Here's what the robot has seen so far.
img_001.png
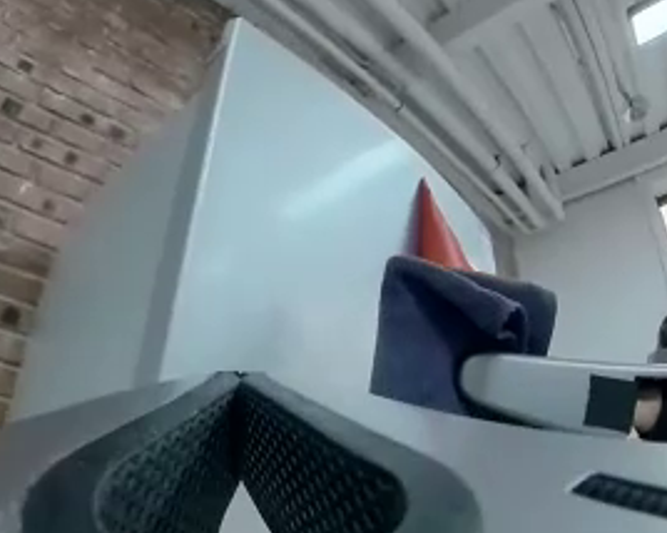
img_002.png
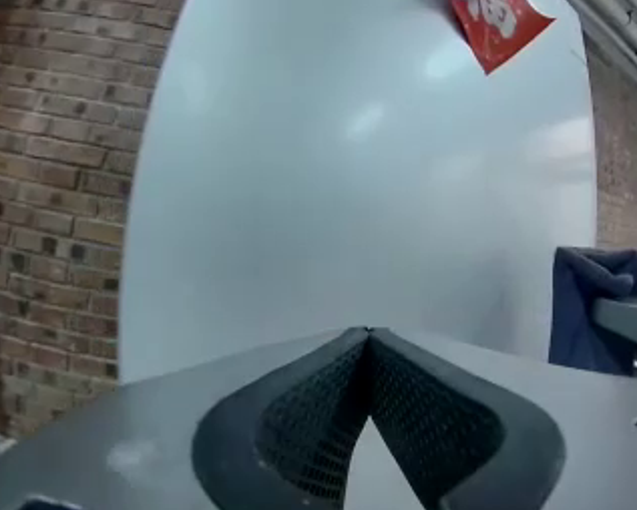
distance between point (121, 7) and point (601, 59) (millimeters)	2626
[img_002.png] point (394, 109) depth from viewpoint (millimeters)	206
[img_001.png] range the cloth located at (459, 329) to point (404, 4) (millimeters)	1884
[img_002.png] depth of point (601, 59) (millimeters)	1224
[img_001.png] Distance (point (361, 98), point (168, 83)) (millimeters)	1082
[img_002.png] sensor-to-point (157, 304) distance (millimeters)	182
